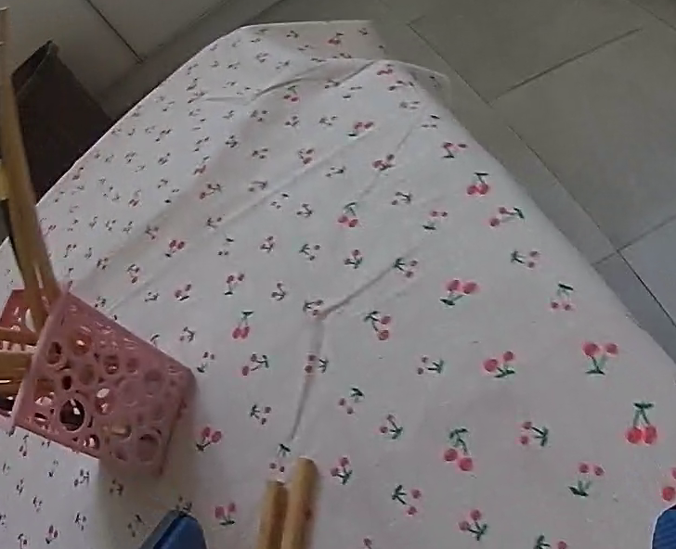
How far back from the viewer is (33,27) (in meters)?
1.018

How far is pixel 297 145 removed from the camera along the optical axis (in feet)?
1.287

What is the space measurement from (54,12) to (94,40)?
119mm

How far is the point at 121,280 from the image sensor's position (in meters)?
0.410

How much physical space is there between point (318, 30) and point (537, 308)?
40.2 cm

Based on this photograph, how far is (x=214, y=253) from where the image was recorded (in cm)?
37.1

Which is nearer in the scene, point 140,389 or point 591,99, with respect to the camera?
point 140,389

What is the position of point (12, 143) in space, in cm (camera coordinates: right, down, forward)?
(-13.8, -5.9, 20.9)

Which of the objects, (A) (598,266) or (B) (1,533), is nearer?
(B) (1,533)

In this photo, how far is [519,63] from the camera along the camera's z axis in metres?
0.733

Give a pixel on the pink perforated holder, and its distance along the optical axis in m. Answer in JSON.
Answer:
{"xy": [106, 396], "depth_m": 0.274}

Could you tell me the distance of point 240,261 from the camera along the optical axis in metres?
0.354

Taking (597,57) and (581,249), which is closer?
(581,249)

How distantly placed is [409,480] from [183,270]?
0.728ft

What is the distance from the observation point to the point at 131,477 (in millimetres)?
308

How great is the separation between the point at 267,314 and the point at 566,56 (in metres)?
0.609

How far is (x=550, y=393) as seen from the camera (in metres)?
0.218

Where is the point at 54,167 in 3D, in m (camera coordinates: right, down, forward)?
(-0.544, -0.218, 0.988)
